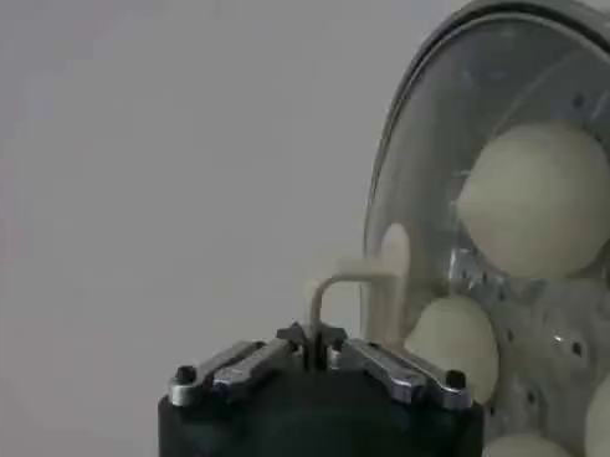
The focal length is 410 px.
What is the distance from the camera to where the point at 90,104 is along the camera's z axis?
47.1cm

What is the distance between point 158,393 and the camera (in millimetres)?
546

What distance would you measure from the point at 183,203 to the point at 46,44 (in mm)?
237

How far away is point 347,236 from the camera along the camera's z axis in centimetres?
53.4

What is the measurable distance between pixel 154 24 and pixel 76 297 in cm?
34.7

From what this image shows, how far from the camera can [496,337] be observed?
0.269m

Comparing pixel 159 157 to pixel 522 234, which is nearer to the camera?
pixel 522 234

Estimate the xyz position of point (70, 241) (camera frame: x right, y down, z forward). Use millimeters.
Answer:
(-291, 16, 495)

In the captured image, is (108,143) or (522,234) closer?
(522,234)

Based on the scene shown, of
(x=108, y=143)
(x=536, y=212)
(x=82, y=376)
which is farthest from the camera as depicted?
(x=82, y=376)

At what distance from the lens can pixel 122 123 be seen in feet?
1.567

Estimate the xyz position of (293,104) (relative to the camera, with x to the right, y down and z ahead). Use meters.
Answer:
(-0.014, -0.150, 0.497)

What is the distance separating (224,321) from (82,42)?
378 mm

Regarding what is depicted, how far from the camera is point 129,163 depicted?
48.6cm

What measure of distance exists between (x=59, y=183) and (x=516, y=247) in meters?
0.494

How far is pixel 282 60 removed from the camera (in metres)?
0.485

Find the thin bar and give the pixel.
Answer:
(316, 306)

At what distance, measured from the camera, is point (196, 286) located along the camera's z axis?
53.3 centimetres
